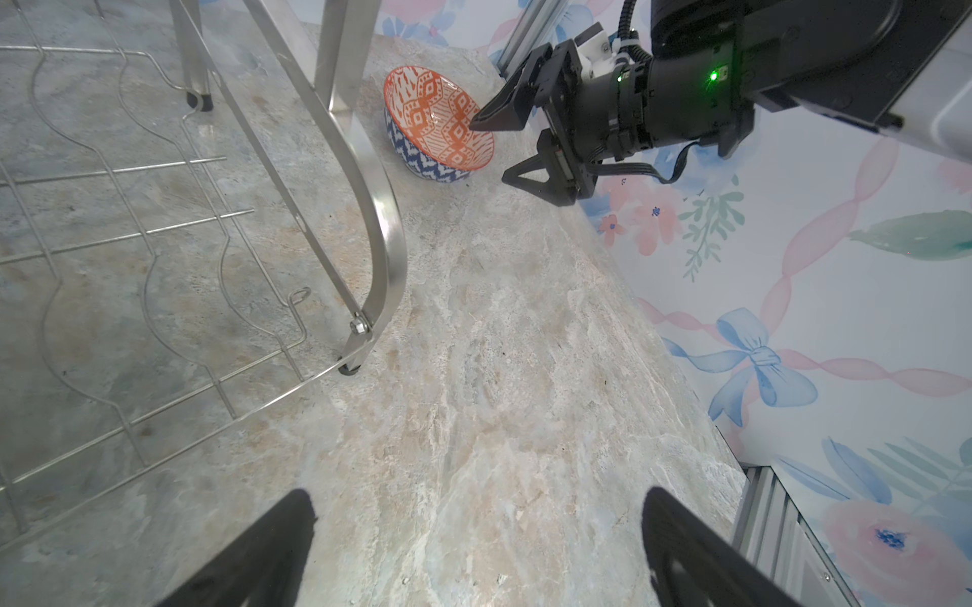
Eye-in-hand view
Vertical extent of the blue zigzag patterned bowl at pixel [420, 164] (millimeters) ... 47
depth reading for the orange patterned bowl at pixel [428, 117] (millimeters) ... 376
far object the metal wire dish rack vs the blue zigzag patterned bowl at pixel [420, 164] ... blue zigzag patterned bowl
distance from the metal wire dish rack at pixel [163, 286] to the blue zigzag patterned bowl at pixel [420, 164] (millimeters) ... 210
